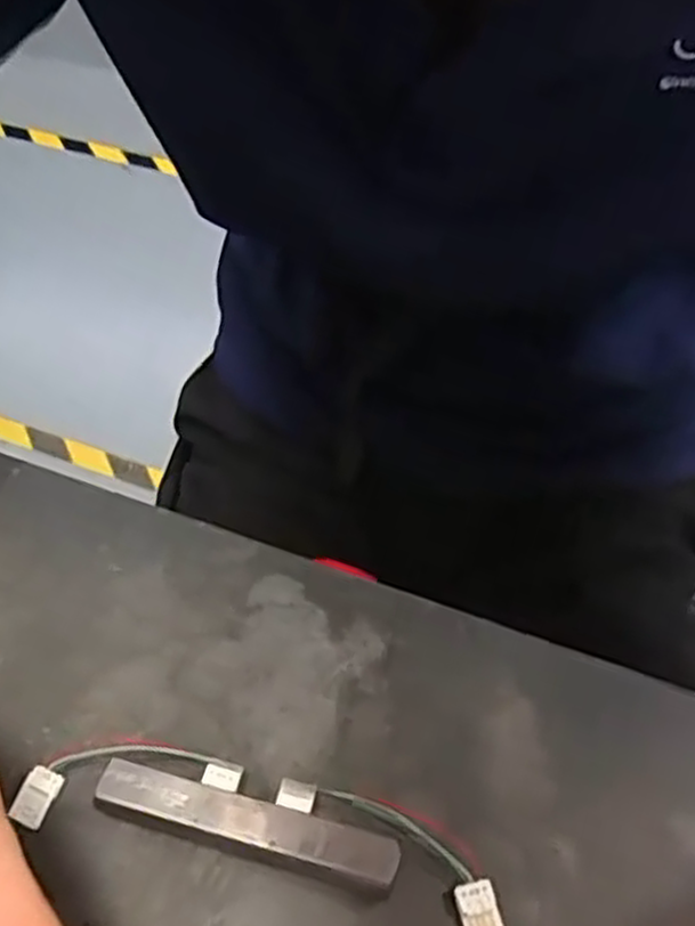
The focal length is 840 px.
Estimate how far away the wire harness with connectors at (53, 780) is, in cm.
28.1
